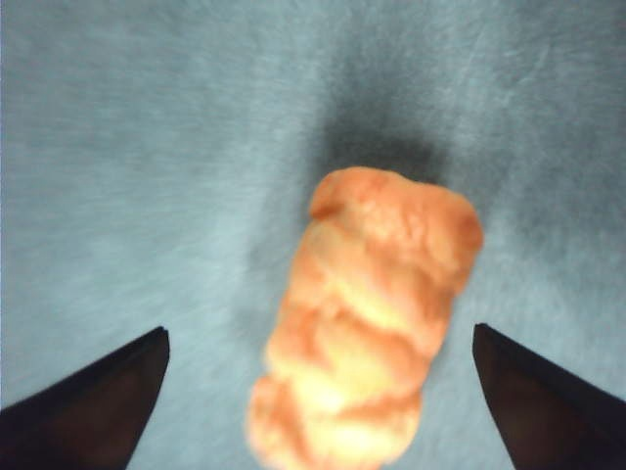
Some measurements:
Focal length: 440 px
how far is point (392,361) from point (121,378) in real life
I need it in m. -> 0.067 m
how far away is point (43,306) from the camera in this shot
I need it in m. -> 0.208 m
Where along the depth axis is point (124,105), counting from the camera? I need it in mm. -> 188 mm
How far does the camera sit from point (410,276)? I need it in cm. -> 12.2 cm
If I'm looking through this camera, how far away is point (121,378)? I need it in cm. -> 9.8 cm
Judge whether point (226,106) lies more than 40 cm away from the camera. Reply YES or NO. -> NO
